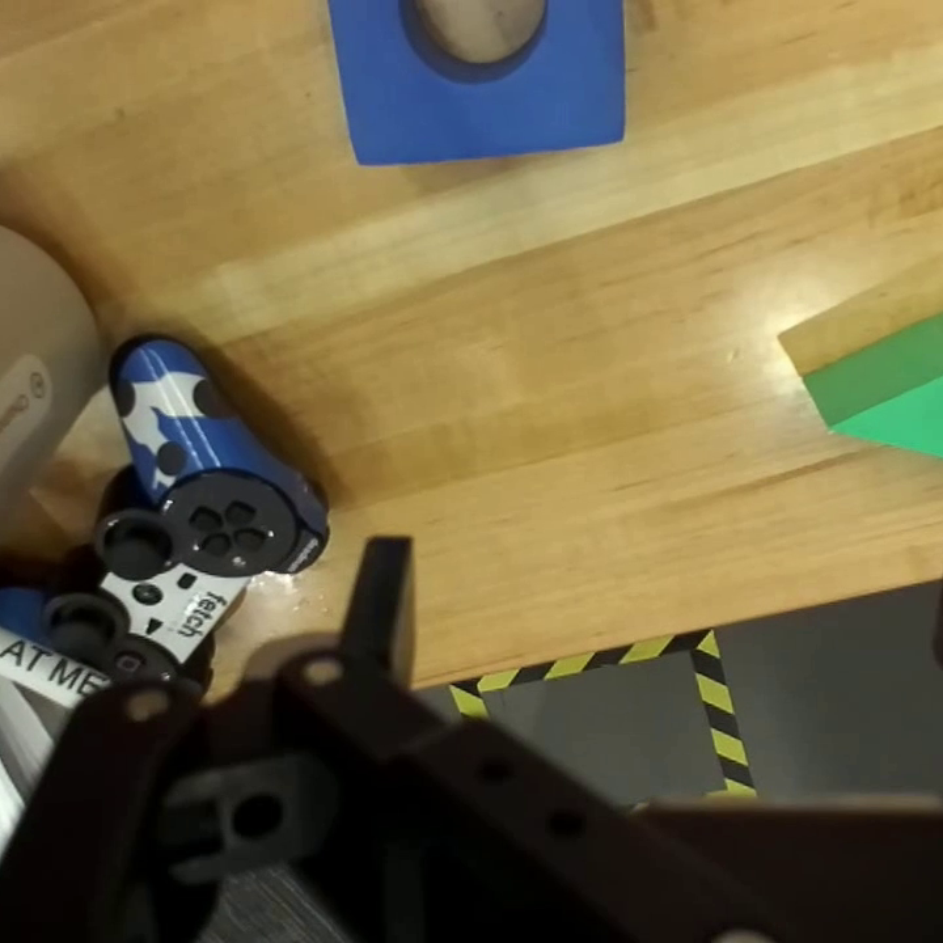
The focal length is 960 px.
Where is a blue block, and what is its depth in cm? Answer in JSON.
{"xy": [489, 111], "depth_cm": 26.1}
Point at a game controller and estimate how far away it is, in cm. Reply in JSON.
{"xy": [214, 510], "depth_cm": 31.9}
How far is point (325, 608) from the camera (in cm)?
39.5
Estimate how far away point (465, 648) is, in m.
0.404
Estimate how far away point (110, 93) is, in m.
0.293
